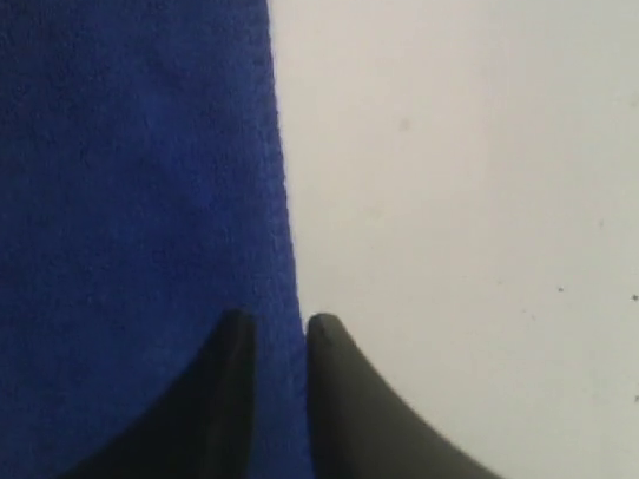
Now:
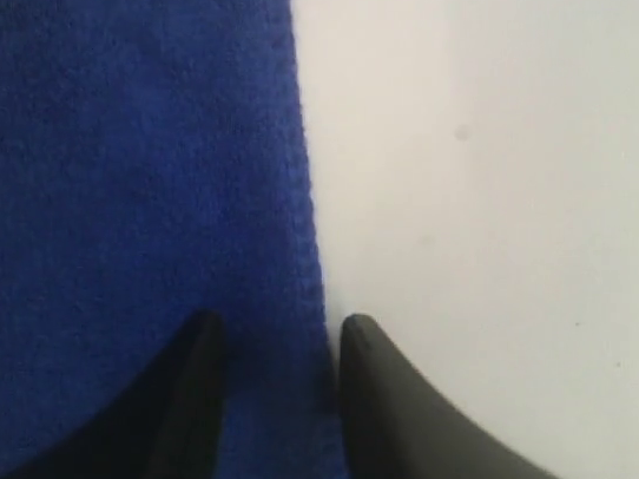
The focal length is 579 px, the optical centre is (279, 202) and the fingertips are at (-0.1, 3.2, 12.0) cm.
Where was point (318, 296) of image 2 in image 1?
[291, 273]
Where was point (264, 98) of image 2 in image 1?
[247, 105]
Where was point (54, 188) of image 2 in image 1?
[74, 172]
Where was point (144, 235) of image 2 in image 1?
[147, 214]
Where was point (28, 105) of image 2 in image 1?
[55, 103]
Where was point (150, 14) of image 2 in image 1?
[155, 35]
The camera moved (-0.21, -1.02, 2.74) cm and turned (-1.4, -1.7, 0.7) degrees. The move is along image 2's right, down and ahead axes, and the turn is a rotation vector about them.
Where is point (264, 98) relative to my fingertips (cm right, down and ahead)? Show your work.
In image 1: (247, 105)
Lens distortion: small
With the camera's turn undone = (247, 105) rotated by (1.4, 1.7, -0.7) degrees = (263, 91)
Parallax in y = 91 - 98 = -7 px, too small to triangulate
Estimated depth ≈ 10.9 cm
Right of the camera = (x - centre x) * depth / focal length = (264 - 279) * 10.9 / 579 = -0.3 cm
Down from the camera = (y - centre y) * depth / focal length = (98 - 202) * 10.9 / 579 = -2.0 cm
Offset = (right, down, depth) - fingertips = (-0.3, -2.0, 10.9) - (-0.1, 3.2, 12.0) = (-0.2, -5.2, -1.1) cm
Between the fingers? no
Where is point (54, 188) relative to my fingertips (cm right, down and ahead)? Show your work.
In image 1: (74, 172)
Lens distortion: small
With the camera's turn undone = (74, 172) rotated by (1.4, 1.7, -0.7) degrees = (92, 161)
Parallax in x = 92 - 54 = 38 px
Pixels from centre = 92 - 279 = -187 px
Depth = (focal length * move right - pixels from centre * move ahead) / parallax = (579 * (-0.21) - (-187) * 2.74) / 38 = (-121.59 - (-512.38)) / 38 = 390.79 / 38 = 10.3 cm
Right of the camera = (x - centre x) * depth / focal length = (54 - 279) * 10.3 / 579 = -4.0 cm
Down from the camera = (y - centre y) * depth / focal length = (188 - 202) * 10.3 / 579 = -0.2 cm
Offset = (right, down, depth) - fingertips = (-4.0, -0.2, 10.3) - (-0.1, 3.2, 12.0) = (-3.9, -3.4, -1.7) cm
Between the fingers? no
